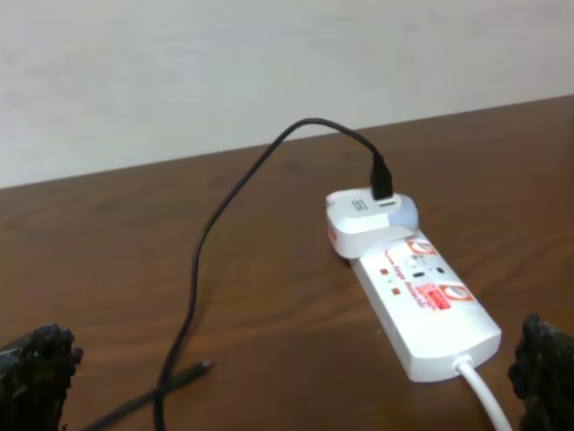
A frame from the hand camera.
Operator: what depth is the surface at <547, 14> at
Robot: 59.1 cm
Operator: Does the camera see the surface at <90, 160> at a greater distance than the surface at <304, 289>? Yes or no?
Robot: yes
Operator: Less than 97 cm between the lens and the surface at <174, 181>? Yes or no?
Robot: yes
Operator: How far away does the surface at <375, 391> sit from the point where this was shot?
Robot: 27.8 cm
